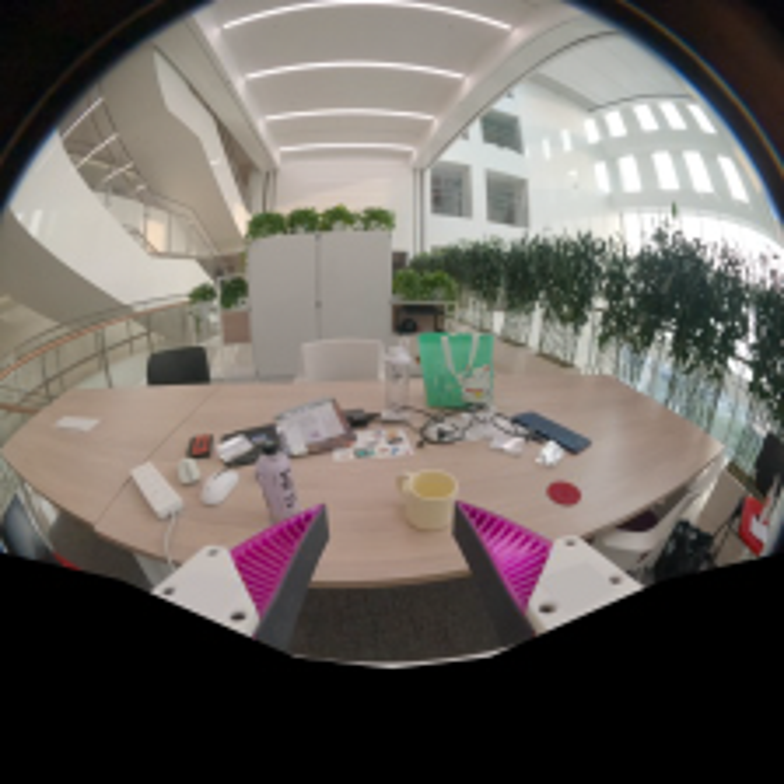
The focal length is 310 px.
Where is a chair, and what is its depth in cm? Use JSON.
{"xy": [176, 362], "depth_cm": 152.6}
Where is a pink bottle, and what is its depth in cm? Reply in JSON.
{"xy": [274, 474], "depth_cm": 48.5}
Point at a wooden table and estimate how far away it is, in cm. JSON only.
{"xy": [141, 428], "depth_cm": 82.6}
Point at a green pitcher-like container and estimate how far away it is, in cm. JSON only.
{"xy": [456, 369], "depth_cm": 104.1}
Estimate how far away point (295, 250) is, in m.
2.906
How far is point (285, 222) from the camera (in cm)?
284.2
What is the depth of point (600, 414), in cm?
103.0
